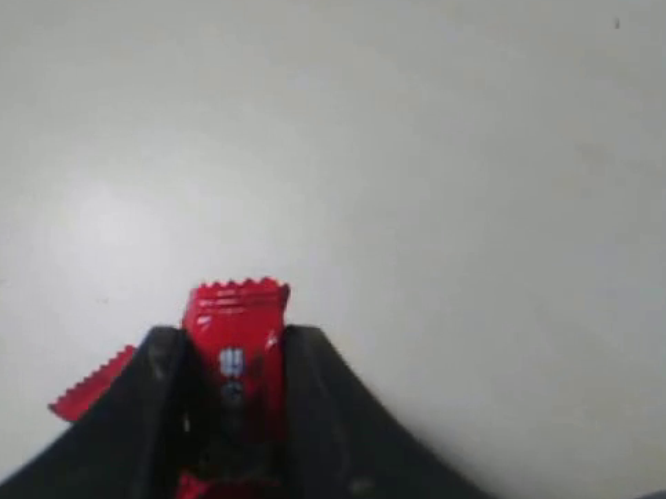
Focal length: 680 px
Prompt: Which way in the onboard image, up or down, gets the tool pointing at the red candy located at [236, 353]? Answer in a sentence.
Response: To face the red candy located at [236, 353] head-on, the arm should shift in its camera frame up.

Prompt: How far is the red candy located at [236, 353] from where the picture was taken (cm)? Answer in a sentence.
Response: The distance from the camera to the red candy located at [236, 353] comes out to 10.8 centimeters.

